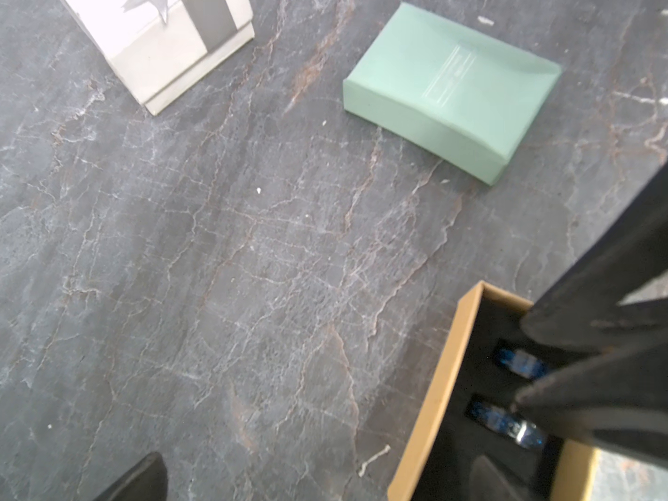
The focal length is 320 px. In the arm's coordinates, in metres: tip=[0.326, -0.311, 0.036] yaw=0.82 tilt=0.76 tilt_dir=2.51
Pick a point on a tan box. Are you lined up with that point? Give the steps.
Tan box: at (569, 492)
Where the gripper would land if lowered vertically: (330, 443)
Offset right in the image ≈ 0.073 m
Offset up in the image ≈ -0.008 m
Image right, in the arm's axes = (cos(yaw), sin(yaw)) = (cos(0.82), sin(0.82)) = (0.682, 0.731)
Image up, in the arm's axes = (-sin(yaw), cos(yaw)) = (-0.731, 0.682)
Move = offset right × image right + offset up × image up = 0.073 × (0.682, 0.731) + (-0.008) × (-0.731, 0.682) = (0.056, 0.048) m
New position = tip + move = (0.326, -0.311) + (0.056, 0.048) = (0.382, -0.263) m
Length of the move = √(0.056² + 0.048²) = 0.074 m
Lined up (within 0.02 m)? 0.074 ≥ 0.02, so no
